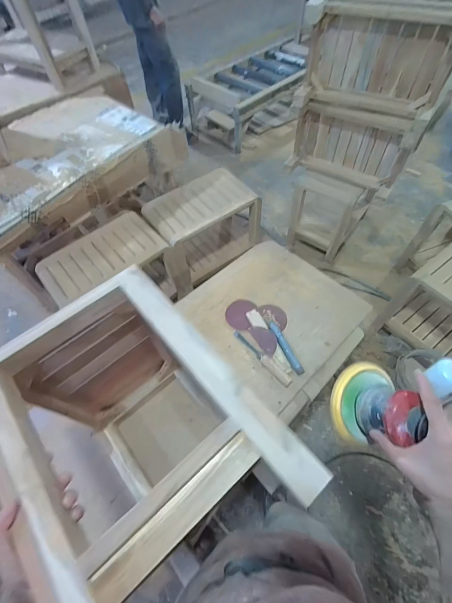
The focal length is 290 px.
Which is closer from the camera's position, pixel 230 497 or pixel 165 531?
pixel 165 531

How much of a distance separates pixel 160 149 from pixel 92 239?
0.52 meters

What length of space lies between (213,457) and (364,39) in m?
1.40

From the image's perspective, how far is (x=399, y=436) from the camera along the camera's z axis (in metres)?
0.34

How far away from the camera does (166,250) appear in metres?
1.26

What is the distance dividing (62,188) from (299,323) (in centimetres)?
101.8

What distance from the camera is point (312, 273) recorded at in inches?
43.04

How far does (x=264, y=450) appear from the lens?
35.3 centimetres

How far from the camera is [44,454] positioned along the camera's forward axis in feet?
1.28

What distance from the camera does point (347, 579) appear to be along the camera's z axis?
1.242ft

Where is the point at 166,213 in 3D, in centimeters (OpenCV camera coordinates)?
(-28.0, -41.3, 135.6)

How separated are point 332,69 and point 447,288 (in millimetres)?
954

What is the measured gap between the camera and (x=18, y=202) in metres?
1.06

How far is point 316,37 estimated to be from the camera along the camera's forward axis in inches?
41.63

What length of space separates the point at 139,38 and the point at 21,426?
2649mm

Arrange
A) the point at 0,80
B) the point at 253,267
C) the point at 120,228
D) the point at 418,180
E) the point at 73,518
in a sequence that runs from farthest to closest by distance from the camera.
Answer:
the point at 418,180, the point at 0,80, the point at 120,228, the point at 253,267, the point at 73,518

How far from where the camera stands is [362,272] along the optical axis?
5.587 ft

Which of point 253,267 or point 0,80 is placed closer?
point 253,267

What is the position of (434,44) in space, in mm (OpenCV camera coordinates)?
(684, -841, 946)

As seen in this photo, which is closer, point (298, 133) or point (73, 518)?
point (73, 518)

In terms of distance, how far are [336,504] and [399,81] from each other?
1.59 metres

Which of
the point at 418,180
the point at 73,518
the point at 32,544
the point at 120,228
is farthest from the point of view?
the point at 418,180

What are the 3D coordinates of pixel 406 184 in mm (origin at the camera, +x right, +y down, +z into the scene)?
(1291, -836, 2067)
